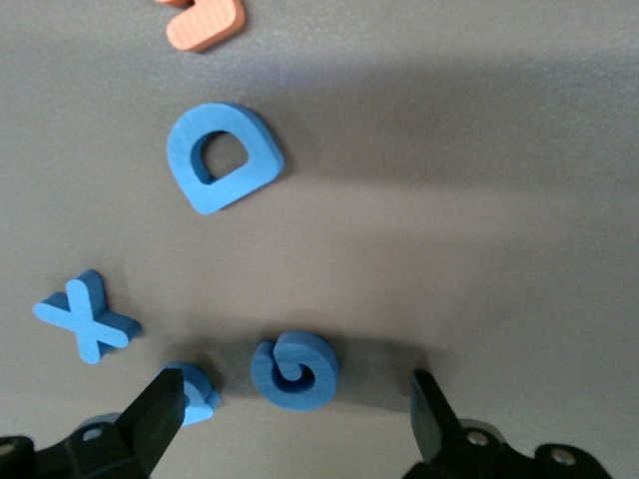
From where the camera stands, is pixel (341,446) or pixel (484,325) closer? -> Pixel (484,325) is nearer the lens.
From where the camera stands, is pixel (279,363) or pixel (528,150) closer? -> Pixel (528,150) is nearer the lens.
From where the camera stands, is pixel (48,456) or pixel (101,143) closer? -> Pixel (48,456) is nearer the lens.
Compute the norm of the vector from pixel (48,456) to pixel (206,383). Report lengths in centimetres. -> Best guess: 5.9 cm.
